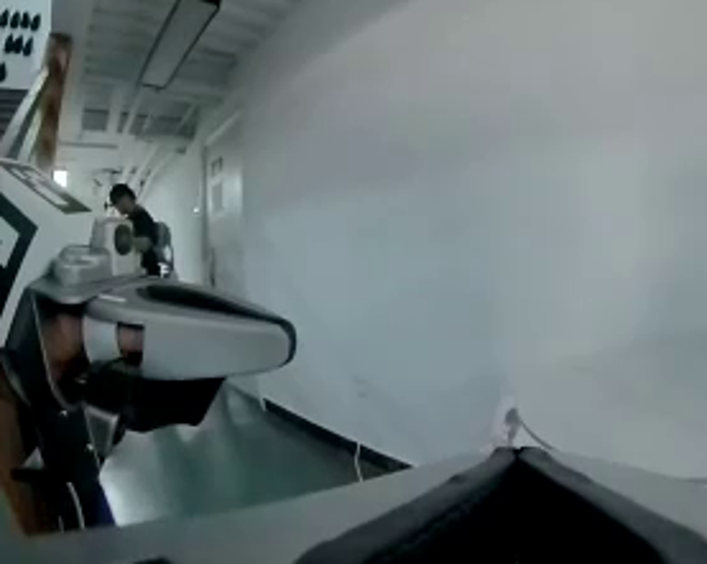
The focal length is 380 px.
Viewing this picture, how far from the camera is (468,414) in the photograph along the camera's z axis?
51.60 inches

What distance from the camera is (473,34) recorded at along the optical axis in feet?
3.64

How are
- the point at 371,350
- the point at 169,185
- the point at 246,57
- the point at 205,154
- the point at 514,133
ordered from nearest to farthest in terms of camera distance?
1. the point at 514,133
2. the point at 371,350
3. the point at 246,57
4. the point at 205,154
5. the point at 169,185

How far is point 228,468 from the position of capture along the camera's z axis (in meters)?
2.09

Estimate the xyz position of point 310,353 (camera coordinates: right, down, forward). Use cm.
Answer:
(-23.8, 37.9, 216.0)

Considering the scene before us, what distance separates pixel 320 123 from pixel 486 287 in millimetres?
1209

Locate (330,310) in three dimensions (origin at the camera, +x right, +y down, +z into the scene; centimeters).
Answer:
(-11.2, 13.5, 194.0)

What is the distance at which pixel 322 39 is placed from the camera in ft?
6.05

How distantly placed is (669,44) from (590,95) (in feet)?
0.83

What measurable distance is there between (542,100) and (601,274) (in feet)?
1.76

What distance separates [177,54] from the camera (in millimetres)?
2100

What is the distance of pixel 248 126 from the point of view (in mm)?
2607

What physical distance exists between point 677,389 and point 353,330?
56.29 inches

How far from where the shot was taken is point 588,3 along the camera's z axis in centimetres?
77.7

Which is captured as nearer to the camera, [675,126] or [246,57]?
[675,126]

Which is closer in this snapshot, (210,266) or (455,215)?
(455,215)

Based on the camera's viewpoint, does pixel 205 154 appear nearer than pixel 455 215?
No

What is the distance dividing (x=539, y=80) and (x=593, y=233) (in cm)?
48.8

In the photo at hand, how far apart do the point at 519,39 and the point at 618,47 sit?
0.33m

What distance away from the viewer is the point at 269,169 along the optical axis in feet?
7.72

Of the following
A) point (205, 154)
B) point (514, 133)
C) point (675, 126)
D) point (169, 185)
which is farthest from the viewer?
point (169, 185)

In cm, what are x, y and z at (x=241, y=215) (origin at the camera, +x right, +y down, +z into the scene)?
(-77.7, -44.0, 275.9)

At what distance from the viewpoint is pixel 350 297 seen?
5.875ft
